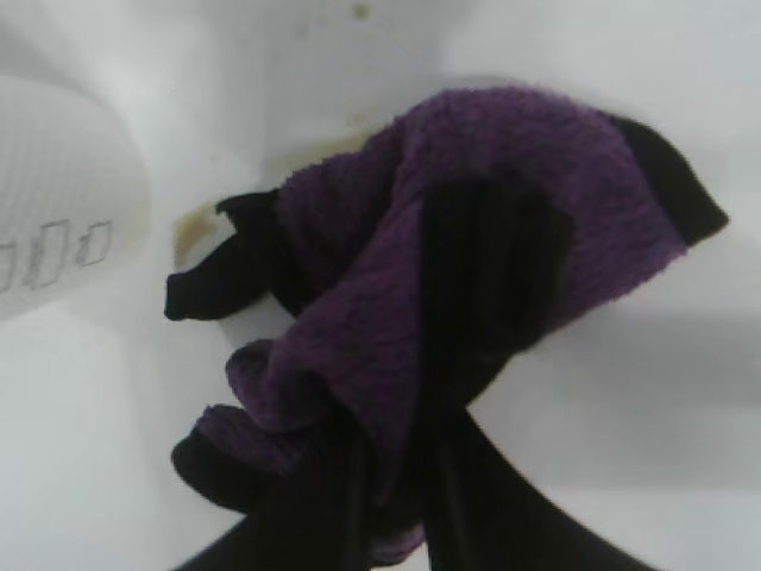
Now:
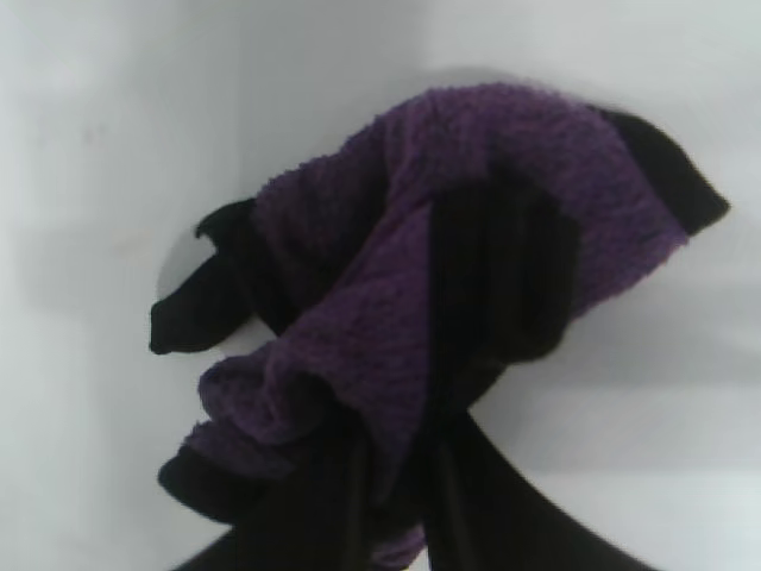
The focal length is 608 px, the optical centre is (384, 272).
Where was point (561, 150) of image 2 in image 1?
moved
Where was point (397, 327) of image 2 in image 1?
moved
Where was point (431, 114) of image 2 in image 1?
moved
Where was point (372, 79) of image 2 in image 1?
out of view
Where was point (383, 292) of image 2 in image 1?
moved
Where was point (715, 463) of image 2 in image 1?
out of view
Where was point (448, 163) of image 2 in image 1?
moved
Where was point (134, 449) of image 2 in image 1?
hidden
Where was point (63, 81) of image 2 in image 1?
out of view
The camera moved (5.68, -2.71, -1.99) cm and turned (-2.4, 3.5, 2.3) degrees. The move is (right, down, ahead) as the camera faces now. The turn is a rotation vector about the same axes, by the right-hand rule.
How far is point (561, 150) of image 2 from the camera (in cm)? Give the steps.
In image 1: it moved, so can't triangulate
Estimated depth ≈ 10.9 cm
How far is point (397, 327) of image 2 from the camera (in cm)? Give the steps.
In image 1: it moved, so can't triangulate
Estimated depth ≈ 10.2 cm
